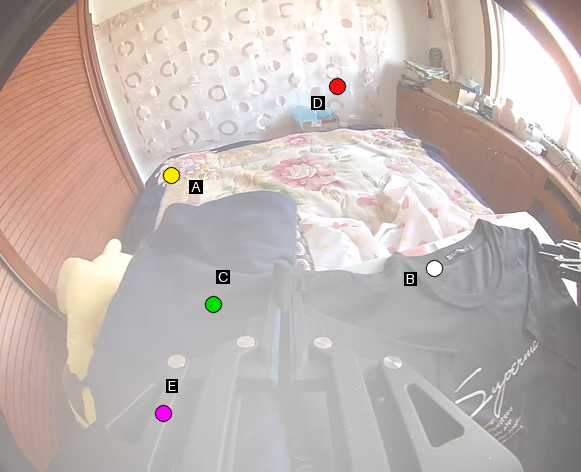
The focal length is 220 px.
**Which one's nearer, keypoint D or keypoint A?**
Keypoint A is closest.

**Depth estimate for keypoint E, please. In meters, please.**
0.041 metres from the camera.

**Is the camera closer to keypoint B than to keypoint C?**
No

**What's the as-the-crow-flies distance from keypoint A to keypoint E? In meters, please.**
About 1.029 metres apart.

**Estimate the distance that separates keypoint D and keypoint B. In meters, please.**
roughly 1.771 metres

